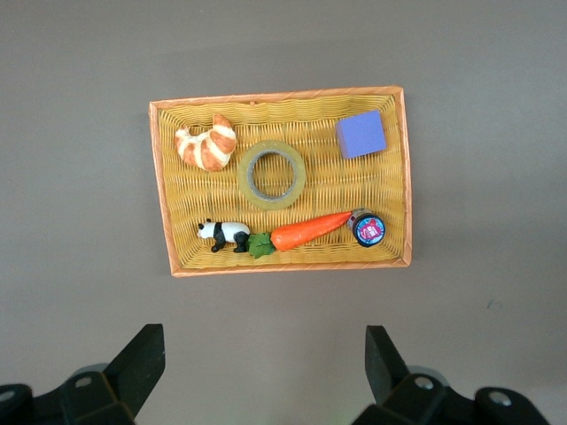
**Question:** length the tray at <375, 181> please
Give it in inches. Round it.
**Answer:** approximately 16 in

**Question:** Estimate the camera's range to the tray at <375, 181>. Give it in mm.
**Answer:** approximately 598 mm

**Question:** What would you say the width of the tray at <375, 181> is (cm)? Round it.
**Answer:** approximately 28 cm

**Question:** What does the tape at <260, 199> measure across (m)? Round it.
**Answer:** approximately 0.11 m

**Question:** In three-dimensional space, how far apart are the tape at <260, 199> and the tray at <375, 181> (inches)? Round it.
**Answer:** approximately 8 in

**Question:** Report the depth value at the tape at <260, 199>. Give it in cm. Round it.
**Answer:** approximately 56 cm

